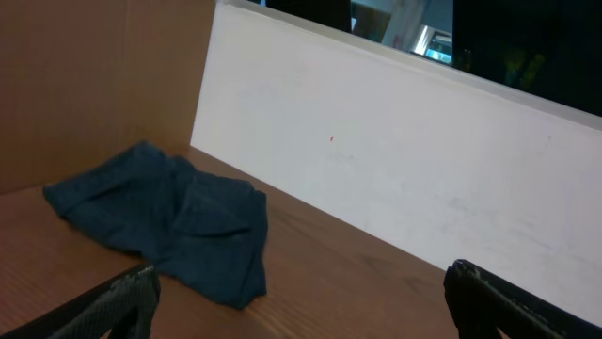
1. Please estimate how far the spot at pixel x=456, y=156 lies from the spot at pixel x=535, y=112. Measure in mm. Answer in JSON.
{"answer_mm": 144}
2. How far is the spot at pixel x=447, y=153 from where the picture was taken in mm? Answer in JSON.
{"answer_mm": 586}
3. what is distance of the spot at pixel x=149, y=245 to the camera
Measure in mm. Answer in JSON.
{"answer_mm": 424}
4. Camera-to-spot at pixel x=535, y=112 range in mm? Answer in JSON.
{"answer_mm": 523}
